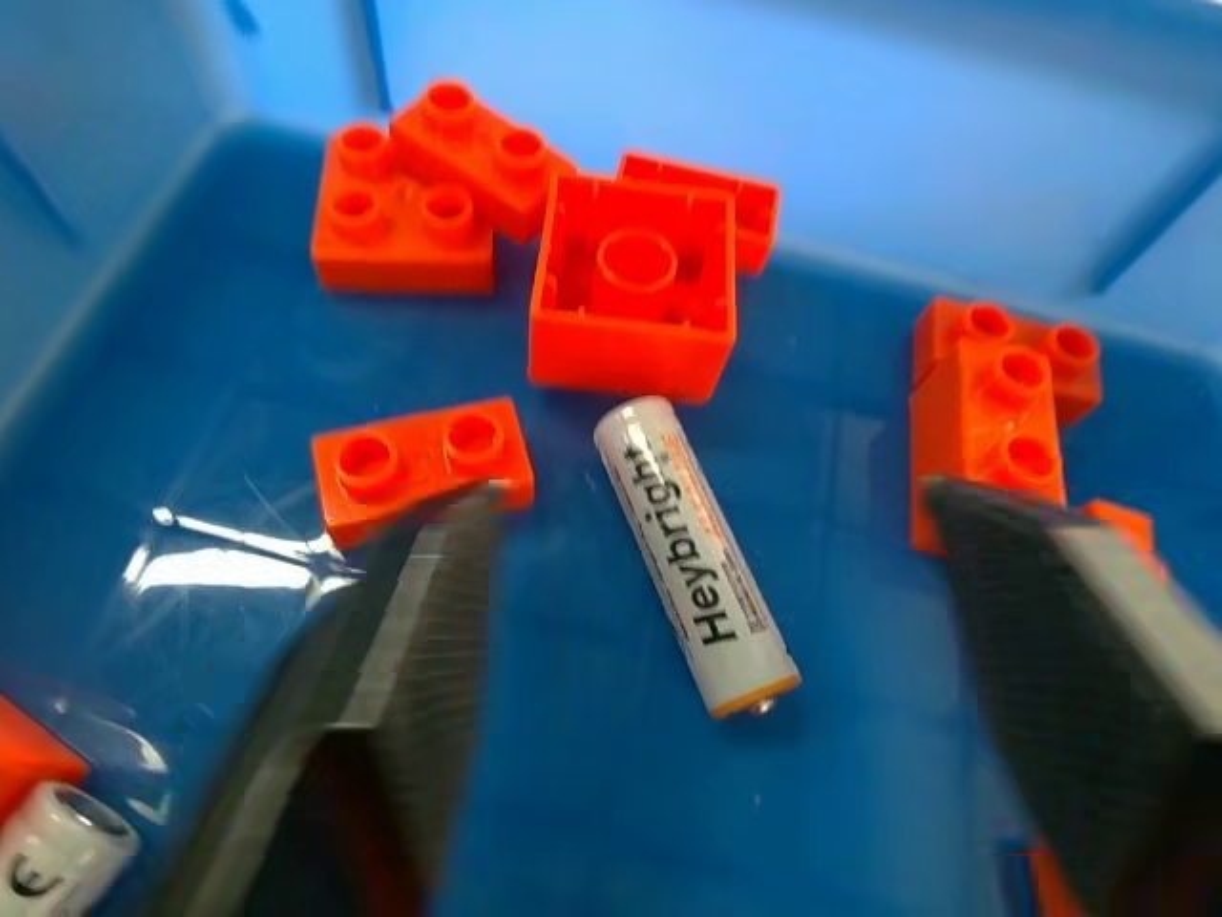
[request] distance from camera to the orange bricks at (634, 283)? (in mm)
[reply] 138 millimeters
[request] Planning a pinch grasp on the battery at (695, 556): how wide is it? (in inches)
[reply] 0.6 inches
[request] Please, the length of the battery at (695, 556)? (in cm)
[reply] 5.5 centimeters
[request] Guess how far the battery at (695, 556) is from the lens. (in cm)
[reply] 12.4 centimeters
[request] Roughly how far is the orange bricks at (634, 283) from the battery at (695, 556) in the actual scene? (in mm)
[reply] 51 millimeters
